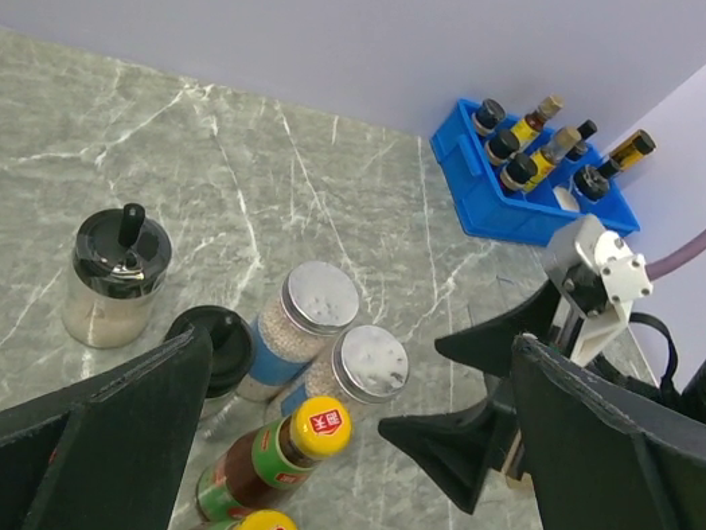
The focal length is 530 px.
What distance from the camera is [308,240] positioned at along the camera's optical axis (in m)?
0.609

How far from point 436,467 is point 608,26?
699 millimetres

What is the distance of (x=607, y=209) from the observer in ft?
2.973

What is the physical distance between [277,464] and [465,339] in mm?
166

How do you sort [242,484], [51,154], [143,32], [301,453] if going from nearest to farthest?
[301,453] → [242,484] → [51,154] → [143,32]

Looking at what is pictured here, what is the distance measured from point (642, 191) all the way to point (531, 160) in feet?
1.024

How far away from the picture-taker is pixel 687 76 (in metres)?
0.858

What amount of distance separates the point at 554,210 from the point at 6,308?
668 millimetres

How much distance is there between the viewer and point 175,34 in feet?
2.012

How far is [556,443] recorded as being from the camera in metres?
0.108

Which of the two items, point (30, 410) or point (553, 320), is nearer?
point (30, 410)

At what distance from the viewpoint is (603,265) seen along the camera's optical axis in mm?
248

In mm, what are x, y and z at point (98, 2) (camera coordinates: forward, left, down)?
(566, 264, -273)

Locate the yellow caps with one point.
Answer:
[318,427]

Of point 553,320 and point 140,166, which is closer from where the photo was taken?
point 553,320

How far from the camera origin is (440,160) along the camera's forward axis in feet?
2.709

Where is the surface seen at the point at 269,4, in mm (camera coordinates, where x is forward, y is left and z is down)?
(610, 94, -295)

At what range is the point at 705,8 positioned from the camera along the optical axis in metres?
0.745
